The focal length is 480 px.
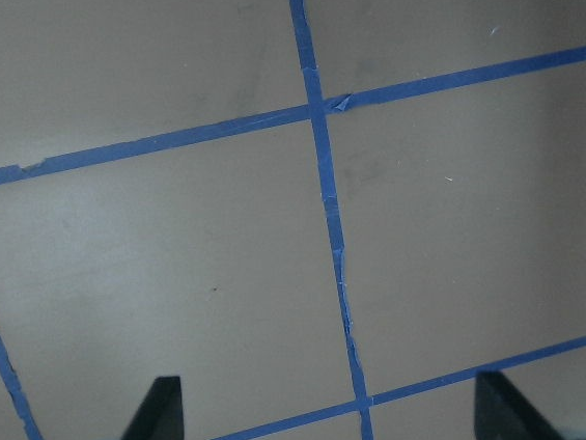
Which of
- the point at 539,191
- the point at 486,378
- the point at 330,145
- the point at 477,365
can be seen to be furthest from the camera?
the point at 477,365

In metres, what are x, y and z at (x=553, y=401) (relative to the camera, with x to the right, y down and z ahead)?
(0.229, 0.159, 0.426)

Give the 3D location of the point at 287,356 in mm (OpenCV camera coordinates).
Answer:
(-4, 103, 366)

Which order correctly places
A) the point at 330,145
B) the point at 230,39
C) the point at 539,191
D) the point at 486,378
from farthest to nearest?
the point at 539,191, the point at 330,145, the point at 230,39, the point at 486,378

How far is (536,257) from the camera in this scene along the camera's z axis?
0.38m

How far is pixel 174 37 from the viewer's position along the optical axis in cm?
28.5

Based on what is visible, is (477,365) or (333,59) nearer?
(333,59)

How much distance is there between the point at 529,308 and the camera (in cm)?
39.1

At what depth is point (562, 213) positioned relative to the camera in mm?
369

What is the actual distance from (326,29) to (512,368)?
12.33 inches

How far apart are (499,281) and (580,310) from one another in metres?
0.09

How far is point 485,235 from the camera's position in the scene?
0.36 metres

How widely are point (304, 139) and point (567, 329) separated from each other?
0.915 feet

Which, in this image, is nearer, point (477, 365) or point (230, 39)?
point (230, 39)

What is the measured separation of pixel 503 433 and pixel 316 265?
22.4cm

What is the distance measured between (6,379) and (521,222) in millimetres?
387

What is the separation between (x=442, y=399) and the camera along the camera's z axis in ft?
1.32

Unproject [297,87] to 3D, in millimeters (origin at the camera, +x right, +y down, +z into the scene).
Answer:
(3, -85, 306)

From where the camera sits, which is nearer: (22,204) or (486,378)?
(486,378)

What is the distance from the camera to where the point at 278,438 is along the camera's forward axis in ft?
1.27

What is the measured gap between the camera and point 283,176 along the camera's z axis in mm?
323

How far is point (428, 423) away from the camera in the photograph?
1.344ft

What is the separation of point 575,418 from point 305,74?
39.0cm
